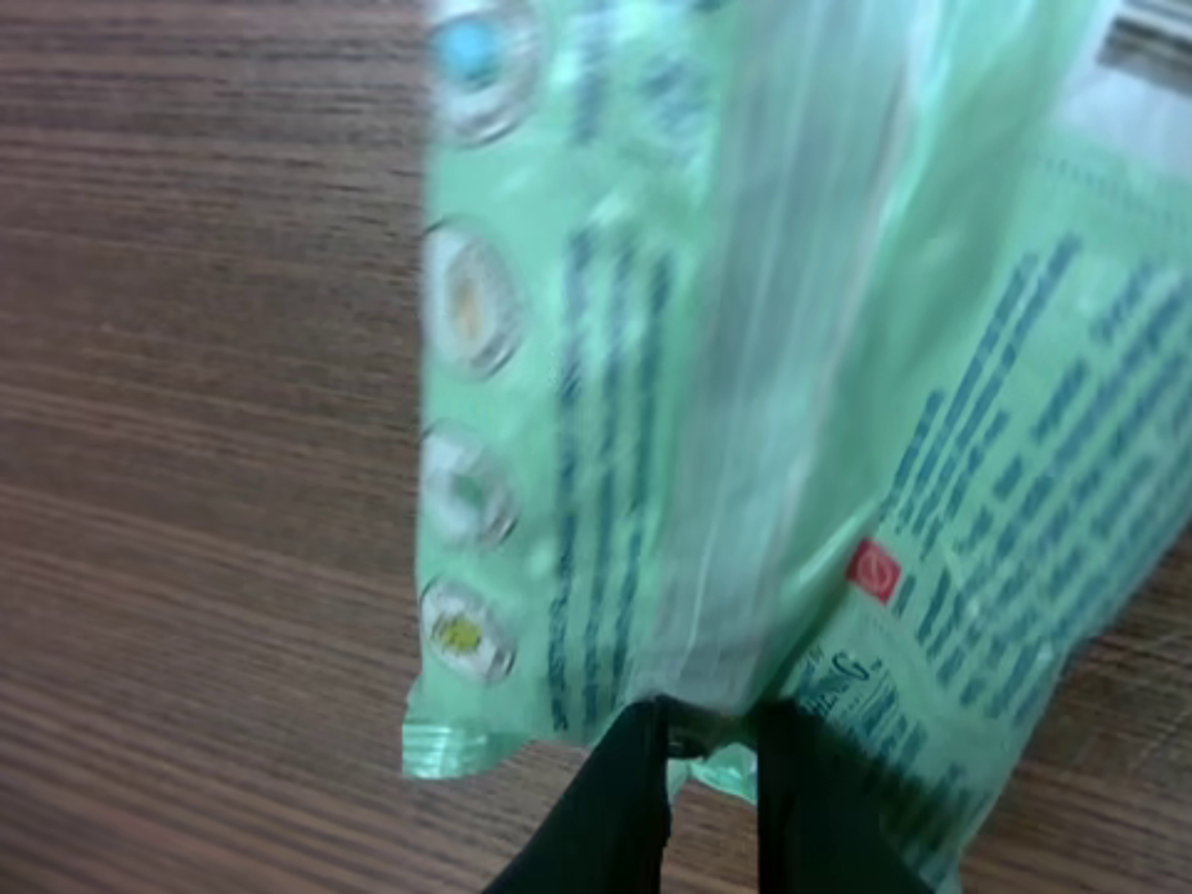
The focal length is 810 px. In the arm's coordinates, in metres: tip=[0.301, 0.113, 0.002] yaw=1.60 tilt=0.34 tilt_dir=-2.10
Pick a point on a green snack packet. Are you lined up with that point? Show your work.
Green snack packet: at (882, 460)
Where the gripper would land: (715, 730)
Offset right in the image ~ 0.017 m
Offset up in the image ~ 0.034 m
Image right, in the arm's axes = (cos(yaw), sin(yaw)) = (cos(1.60), sin(1.60)) = (-0.029, 1.000)
Image up, in the arm's axes = (-sin(yaw), cos(yaw)) = (-1.000, -0.029)
Move = offset right * image right + offset up * image up = 0.017 * (-0.029, 1.000) + 0.034 * (-1.000, -0.029) = (-0.034, 0.016) m
New position = tip + move = (0.301, 0.113) + (-0.034, 0.016) = (0.267, 0.129) m
Distance to move = sqrt((-0.034)**2 + 0.016**2) = 0.038 m
Lined up (within 0.02 m)? 0.038 >= 0.02, so no
